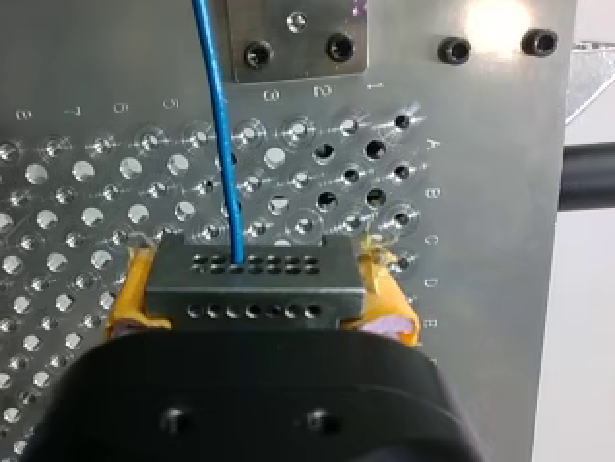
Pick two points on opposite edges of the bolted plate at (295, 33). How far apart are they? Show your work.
Real span ≈ 5.1 cm
Opposite edges: (227, 39), (365, 39)
Span in the image = 365 - 227 = 138 px
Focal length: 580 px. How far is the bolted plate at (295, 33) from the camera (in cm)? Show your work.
Distance = focal length · real span / span in the image = 580 · 5.1 / 138 = 21.4 cm
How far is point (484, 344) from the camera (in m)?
0.26
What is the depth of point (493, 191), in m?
0.24
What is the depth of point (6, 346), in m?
0.28
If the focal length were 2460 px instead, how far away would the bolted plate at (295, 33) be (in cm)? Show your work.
Distance = focal length · real span / span in the image = 2460 · 5.1 / 138 = 90.9 cm
